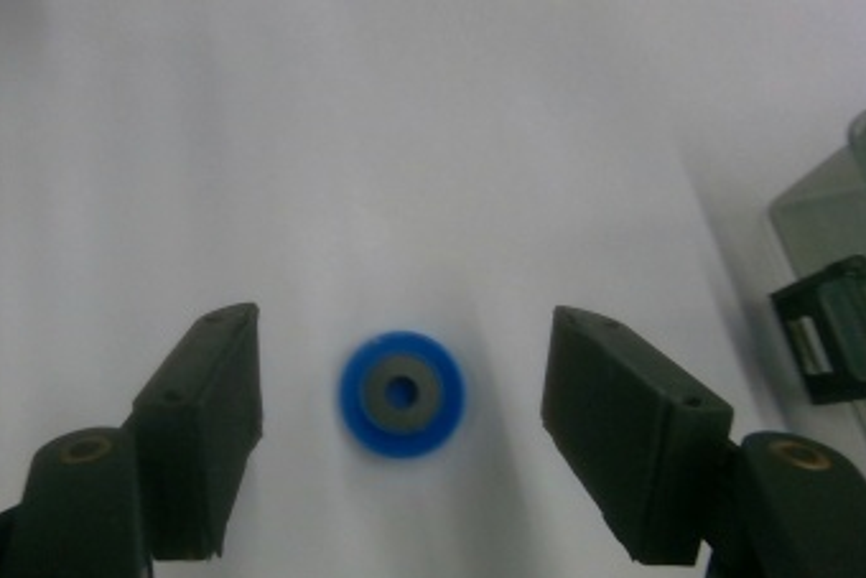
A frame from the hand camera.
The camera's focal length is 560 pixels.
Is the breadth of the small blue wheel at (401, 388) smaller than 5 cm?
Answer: yes
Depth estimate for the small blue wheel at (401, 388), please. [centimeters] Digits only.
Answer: 12.9
